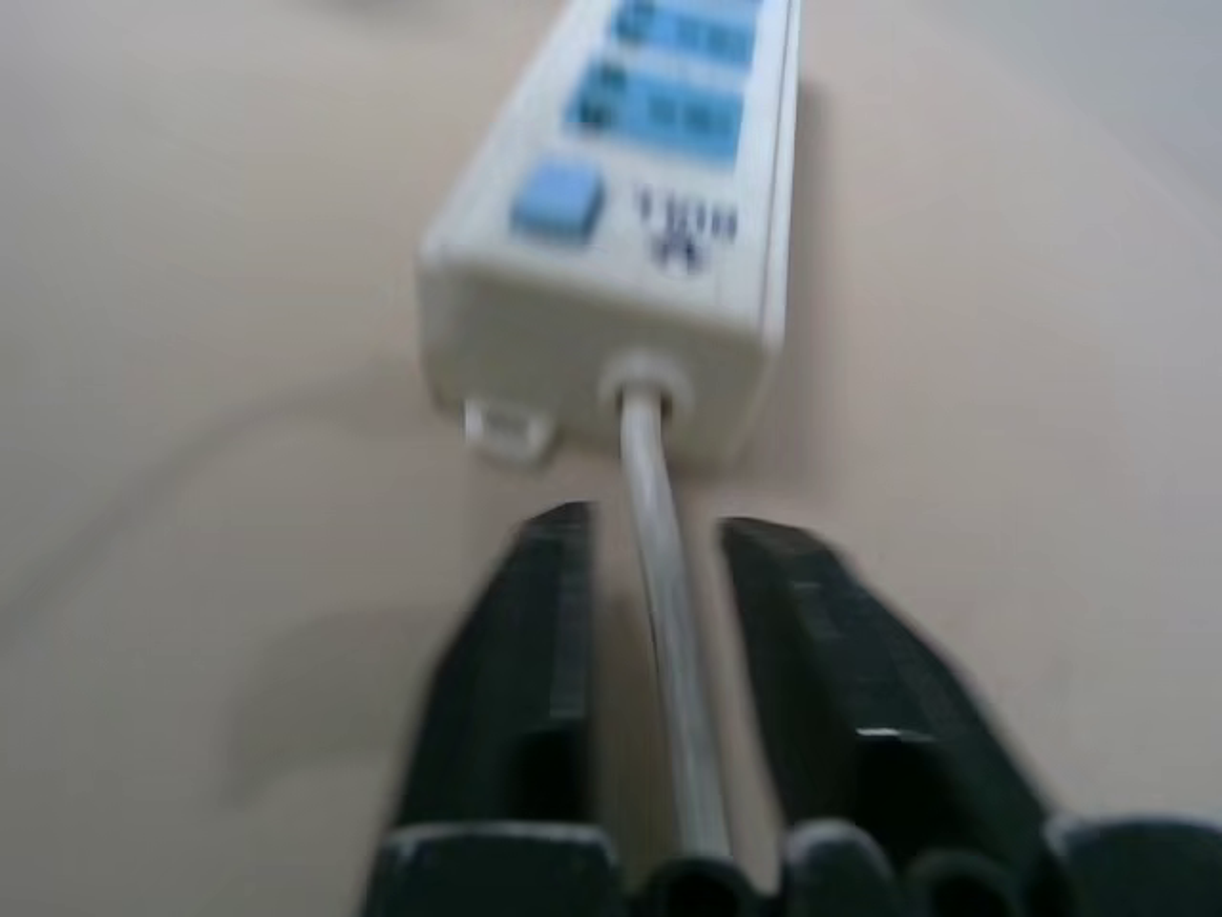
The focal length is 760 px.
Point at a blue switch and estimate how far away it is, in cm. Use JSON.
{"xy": [558, 201], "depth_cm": 11.1}
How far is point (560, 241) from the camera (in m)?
0.11
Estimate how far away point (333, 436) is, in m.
0.13
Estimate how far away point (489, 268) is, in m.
0.11
